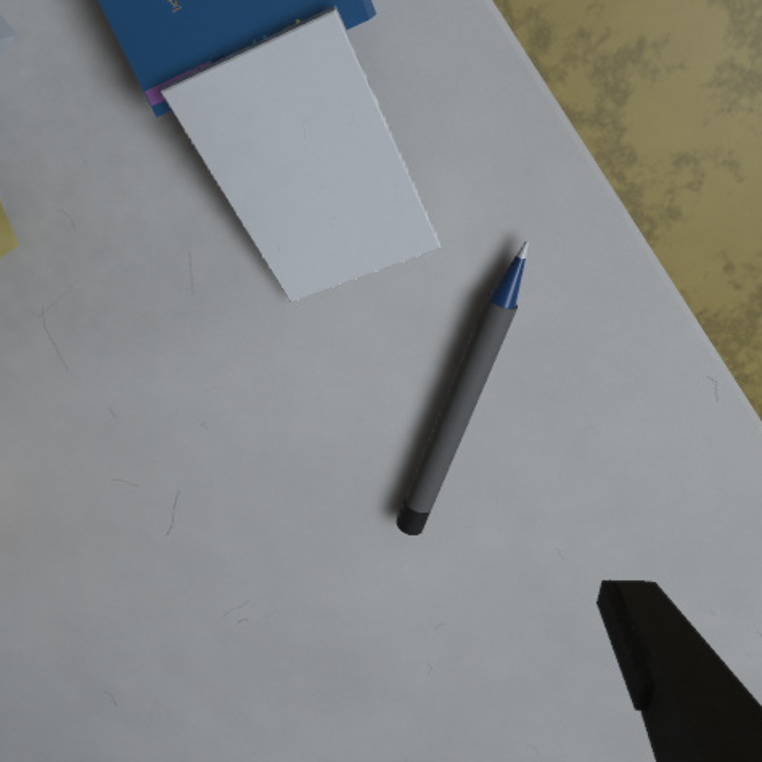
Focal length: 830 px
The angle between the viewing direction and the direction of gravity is 28°.
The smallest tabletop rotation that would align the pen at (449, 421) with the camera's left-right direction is 73°.
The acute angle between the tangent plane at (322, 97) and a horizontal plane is 16°.
